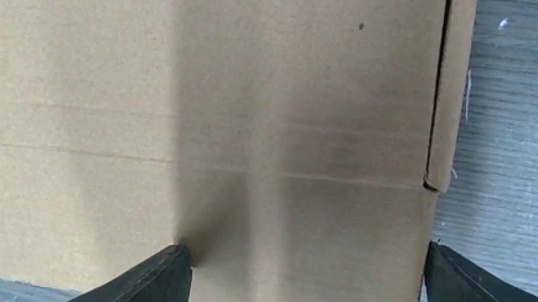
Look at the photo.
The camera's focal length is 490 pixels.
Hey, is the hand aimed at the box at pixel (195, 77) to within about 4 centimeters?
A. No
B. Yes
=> A.
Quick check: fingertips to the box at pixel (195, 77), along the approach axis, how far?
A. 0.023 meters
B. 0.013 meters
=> A.
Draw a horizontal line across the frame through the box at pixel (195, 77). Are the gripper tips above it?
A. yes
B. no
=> B.
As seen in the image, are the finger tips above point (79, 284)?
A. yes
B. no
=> A.
